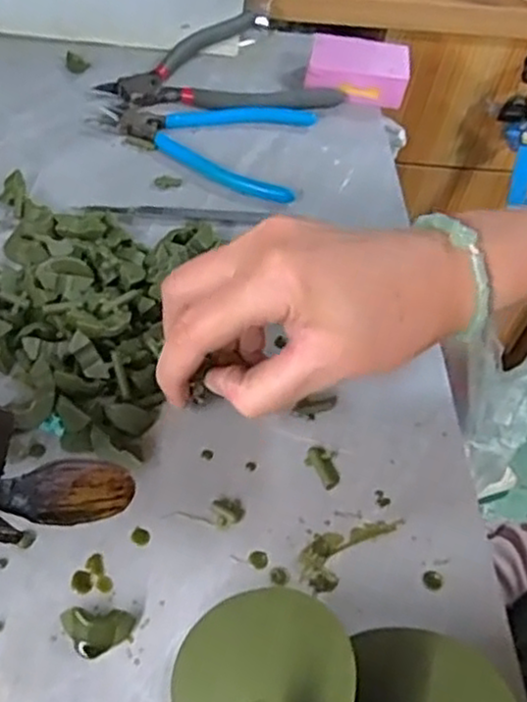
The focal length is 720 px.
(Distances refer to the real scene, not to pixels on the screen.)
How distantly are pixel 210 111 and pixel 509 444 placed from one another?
68.7cm

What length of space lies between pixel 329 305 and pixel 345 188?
0.20 metres

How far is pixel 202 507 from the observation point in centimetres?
30.7

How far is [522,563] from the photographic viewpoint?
44.6 cm

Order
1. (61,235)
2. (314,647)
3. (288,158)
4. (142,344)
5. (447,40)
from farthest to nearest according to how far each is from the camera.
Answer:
1. (447,40)
2. (288,158)
3. (61,235)
4. (142,344)
5. (314,647)

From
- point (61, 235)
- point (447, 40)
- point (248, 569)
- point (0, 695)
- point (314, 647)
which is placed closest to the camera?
point (314, 647)

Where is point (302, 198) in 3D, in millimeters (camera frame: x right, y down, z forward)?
(23, -97, 458)

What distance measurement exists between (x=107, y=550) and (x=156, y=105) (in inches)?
13.15

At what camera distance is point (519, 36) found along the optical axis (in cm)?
69.8

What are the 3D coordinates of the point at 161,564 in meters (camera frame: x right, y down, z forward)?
(-0.042, 0.086, 0.289)

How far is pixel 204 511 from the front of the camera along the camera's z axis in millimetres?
307

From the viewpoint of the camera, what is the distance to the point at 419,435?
34.9 cm

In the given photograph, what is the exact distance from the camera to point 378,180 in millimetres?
482

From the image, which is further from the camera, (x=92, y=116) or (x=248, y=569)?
(x=92, y=116)

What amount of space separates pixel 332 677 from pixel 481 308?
158 millimetres

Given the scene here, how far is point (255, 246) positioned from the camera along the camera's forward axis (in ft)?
0.98

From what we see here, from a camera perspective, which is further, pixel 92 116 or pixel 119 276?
pixel 92 116

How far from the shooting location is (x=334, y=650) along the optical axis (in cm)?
21.5

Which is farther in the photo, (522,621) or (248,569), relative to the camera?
(522,621)

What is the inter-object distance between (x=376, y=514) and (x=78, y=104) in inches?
14.11

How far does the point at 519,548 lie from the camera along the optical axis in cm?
46.4

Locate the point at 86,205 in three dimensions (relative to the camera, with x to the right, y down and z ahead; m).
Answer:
(-0.108, -0.089, 0.422)

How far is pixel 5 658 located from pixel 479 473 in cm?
85.9
